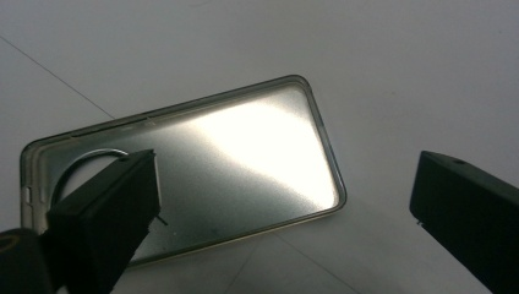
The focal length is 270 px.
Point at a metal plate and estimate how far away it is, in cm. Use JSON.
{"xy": [249, 174], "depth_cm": 14.9}
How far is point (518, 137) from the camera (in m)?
0.14
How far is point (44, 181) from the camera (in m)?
0.16
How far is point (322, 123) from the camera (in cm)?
15.3
